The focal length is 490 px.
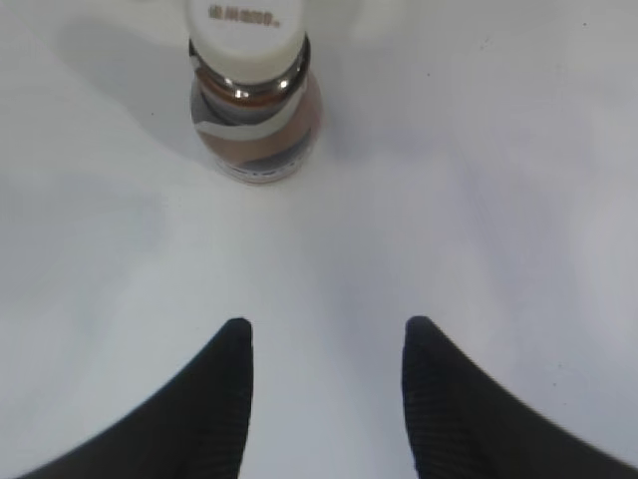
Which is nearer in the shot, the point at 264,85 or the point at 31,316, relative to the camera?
the point at 264,85

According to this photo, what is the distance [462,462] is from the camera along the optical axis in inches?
3.05

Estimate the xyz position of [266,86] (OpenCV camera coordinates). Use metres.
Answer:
(-0.016, -0.042, 0.152)

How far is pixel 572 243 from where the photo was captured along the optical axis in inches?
12.14

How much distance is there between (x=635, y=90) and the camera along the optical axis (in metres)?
0.316

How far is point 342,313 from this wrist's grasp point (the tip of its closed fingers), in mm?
174

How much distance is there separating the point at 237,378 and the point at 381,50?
9.88 inches

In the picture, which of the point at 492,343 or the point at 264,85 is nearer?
the point at 264,85

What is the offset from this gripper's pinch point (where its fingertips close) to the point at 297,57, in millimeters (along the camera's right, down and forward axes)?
(-9, -82, 28)

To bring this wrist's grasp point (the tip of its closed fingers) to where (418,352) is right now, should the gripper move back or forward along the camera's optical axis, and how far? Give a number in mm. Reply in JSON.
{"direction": "back", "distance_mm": 18}

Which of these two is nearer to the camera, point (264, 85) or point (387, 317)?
point (264, 85)

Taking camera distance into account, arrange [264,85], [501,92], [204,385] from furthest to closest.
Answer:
[501,92] > [264,85] > [204,385]

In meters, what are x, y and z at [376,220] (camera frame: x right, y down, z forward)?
(0.034, -0.002, 0.297)

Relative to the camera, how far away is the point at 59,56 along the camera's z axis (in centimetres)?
28.3

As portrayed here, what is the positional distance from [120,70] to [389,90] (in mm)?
159

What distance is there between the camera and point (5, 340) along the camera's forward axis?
273mm

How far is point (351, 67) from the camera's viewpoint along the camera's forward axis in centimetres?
30.0

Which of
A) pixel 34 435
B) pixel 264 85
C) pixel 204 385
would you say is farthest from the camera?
pixel 34 435

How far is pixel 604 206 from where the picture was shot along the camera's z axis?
311 millimetres

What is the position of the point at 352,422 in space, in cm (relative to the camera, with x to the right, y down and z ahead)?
(1.9, 11.7, 29.0)

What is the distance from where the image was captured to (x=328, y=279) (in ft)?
0.960

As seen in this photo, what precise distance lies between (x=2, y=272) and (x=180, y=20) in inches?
6.90

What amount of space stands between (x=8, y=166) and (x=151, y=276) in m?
0.100

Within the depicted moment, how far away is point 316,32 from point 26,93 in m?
0.171

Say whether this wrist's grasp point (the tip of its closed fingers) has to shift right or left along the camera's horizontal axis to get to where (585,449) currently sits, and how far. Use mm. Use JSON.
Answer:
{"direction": "right", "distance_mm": 35}

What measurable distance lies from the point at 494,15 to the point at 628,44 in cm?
9.0

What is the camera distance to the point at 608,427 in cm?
30.6
